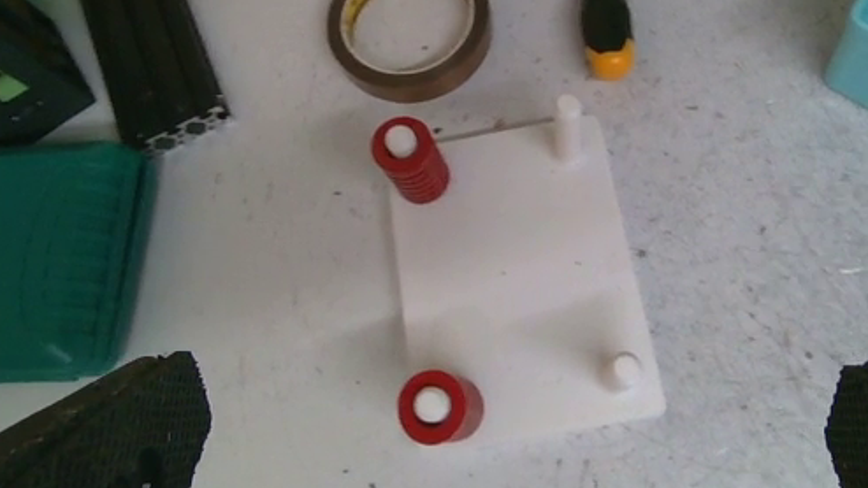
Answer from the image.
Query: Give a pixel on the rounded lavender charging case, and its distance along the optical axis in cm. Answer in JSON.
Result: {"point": null, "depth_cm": null}
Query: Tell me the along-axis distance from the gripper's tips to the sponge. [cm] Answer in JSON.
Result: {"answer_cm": null}
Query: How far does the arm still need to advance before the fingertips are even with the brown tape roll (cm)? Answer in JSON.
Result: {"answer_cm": 35.3}
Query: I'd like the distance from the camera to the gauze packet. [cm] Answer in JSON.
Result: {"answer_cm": null}
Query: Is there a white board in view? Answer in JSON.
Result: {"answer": true}
